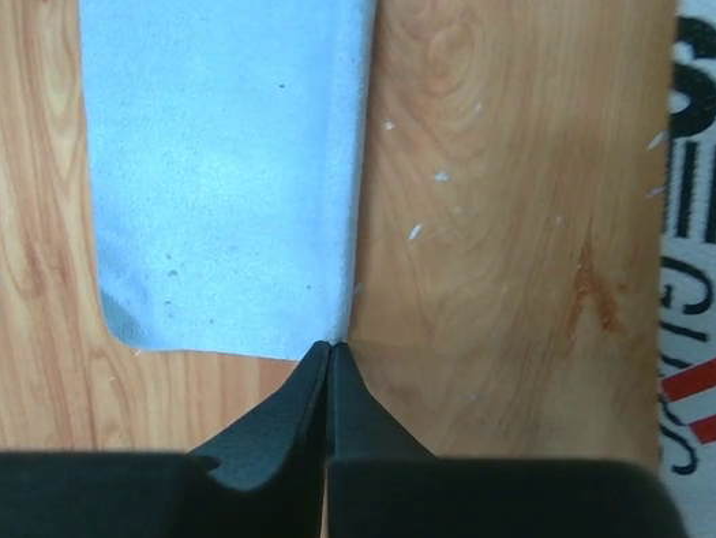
[request] What's the camera depth reading for the surface at (x=251, y=523), in millimeters? Digits only.
[reply] 47
[request] What's the camera's distance to the surface at (x=184, y=265), in millimeters? Digits only.
[reply] 149
[request] i need the depth for the surface at (x=368, y=224)
(in millimeters) Digits only.
[reply] 140
